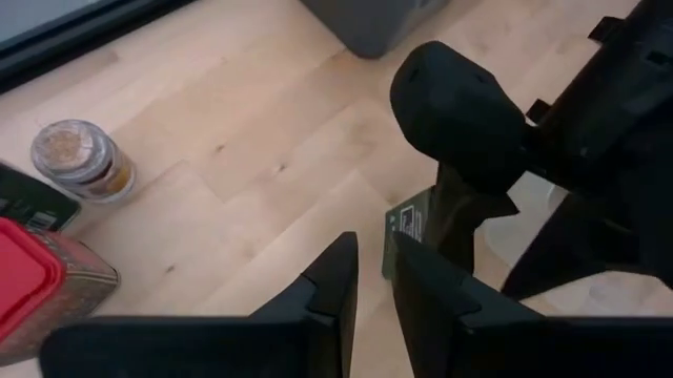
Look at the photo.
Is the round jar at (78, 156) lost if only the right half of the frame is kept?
Yes.
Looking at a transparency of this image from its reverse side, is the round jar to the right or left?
Right.
